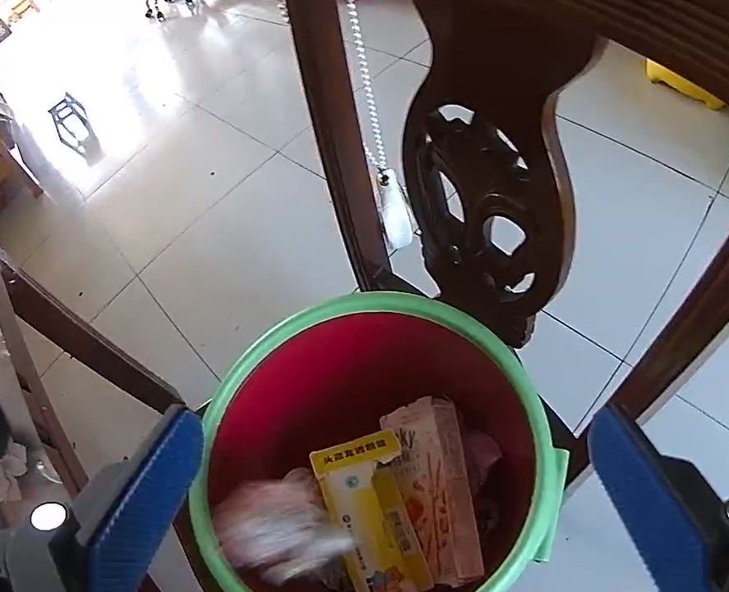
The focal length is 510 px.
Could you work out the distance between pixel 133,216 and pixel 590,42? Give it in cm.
About 165.9 cm
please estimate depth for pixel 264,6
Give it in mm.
About 2296 mm
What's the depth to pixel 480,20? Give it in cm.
About 24.8 cm
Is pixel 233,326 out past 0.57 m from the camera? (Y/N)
Y
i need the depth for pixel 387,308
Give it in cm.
About 35.8 cm
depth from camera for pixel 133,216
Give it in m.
About 1.589 m
